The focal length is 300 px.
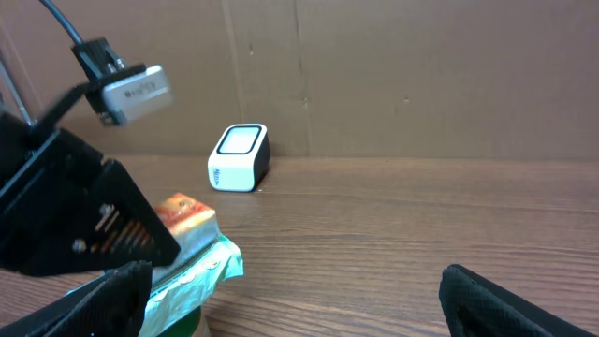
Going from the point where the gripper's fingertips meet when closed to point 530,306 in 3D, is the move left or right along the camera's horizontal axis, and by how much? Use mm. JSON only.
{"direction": "right", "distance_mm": 51}

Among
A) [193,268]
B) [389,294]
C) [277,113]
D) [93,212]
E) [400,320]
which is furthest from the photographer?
[277,113]

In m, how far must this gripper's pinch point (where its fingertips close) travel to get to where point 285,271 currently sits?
0.273

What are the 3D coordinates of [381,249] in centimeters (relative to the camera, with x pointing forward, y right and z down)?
(37.1, 10.4, 10.1)

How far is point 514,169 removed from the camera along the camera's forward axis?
50.9 centimetres

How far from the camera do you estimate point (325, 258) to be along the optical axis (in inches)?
14.41

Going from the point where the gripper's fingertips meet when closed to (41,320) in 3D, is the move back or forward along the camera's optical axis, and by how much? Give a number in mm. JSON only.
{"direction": "back", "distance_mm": 35}

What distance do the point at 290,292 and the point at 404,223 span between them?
186 mm

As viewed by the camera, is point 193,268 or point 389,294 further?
point 389,294

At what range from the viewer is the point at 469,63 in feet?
1.634

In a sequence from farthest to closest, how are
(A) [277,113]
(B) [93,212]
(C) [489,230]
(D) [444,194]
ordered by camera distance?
(A) [277,113] → (D) [444,194] → (C) [489,230] → (B) [93,212]

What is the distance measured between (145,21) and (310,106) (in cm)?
38.9

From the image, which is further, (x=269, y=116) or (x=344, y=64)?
(x=269, y=116)

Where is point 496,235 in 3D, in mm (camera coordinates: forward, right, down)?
(370, 246, 84)

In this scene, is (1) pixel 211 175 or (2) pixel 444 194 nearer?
(2) pixel 444 194

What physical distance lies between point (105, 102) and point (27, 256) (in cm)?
8.7

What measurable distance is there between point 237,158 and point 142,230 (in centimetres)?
34.8

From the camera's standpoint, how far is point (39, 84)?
0.790m

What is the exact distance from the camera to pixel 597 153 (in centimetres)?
50.2

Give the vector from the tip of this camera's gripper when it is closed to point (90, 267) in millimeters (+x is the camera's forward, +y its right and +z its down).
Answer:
(64, -109, 18)

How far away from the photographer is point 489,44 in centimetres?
47.9

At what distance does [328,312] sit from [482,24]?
0.481 meters

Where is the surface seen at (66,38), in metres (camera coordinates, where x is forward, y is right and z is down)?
(0.702, -0.537, -0.300)

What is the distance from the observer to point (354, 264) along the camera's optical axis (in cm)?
35.3

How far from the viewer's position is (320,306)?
305 millimetres

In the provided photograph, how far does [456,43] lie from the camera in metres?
0.492

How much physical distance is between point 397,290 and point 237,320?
0.165m
